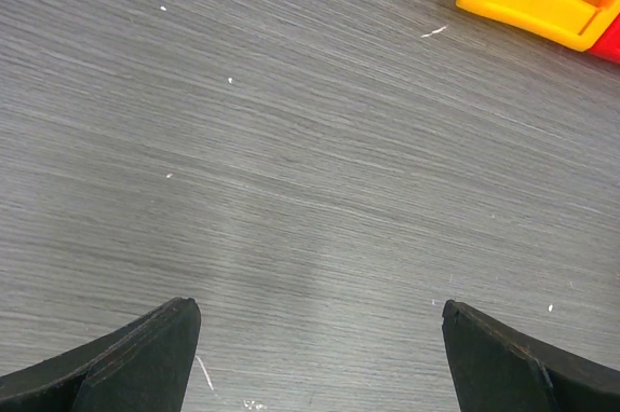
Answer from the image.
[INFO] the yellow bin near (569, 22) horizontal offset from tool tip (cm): right by 18.1
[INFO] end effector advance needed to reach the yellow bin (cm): 24.8
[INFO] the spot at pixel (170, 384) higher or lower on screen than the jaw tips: lower
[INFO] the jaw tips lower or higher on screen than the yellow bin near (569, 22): lower
